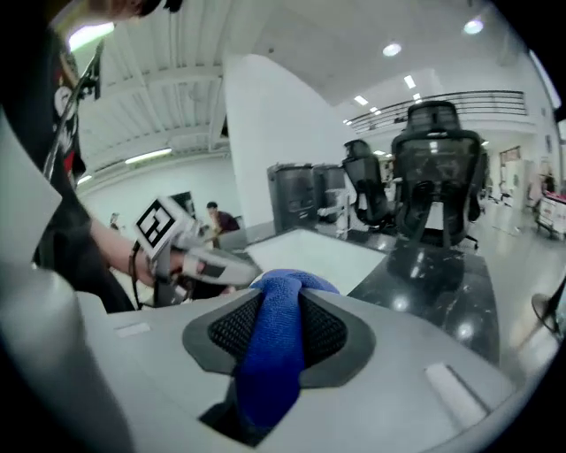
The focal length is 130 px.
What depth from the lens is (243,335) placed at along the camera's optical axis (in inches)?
2.73

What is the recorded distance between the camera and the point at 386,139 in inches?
136.85

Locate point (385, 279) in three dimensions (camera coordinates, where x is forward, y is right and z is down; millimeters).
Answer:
(230, 219, 117)

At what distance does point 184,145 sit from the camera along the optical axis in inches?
114.09

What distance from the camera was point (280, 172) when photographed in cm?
141.9

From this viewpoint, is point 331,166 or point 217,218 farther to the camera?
point 217,218

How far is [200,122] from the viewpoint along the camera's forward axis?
7.451 ft

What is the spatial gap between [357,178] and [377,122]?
526.4 cm

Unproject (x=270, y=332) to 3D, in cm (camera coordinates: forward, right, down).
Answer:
(7.3, -0.8, 7.1)

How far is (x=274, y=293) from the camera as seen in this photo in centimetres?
9.2

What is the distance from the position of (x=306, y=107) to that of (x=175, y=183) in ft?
13.001

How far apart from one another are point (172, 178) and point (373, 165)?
4.679 m

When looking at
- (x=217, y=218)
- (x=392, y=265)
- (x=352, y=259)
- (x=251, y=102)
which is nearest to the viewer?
(x=392, y=265)

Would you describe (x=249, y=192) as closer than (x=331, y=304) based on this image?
No

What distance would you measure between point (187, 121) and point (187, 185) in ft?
6.182

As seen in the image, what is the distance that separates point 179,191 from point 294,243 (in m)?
4.268

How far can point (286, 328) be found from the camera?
76 millimetres

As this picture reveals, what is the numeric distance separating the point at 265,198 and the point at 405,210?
1.103 meters

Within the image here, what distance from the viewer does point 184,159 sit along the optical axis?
317.8cm

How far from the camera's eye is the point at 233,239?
26.16 inches

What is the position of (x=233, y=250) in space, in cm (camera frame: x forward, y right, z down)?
(51.8, -19.9, 10.8)

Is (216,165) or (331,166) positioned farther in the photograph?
(216,165)

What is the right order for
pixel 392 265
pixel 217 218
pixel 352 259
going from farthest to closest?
pixel 217 218 → pixel 352 259 → pixel 392 265
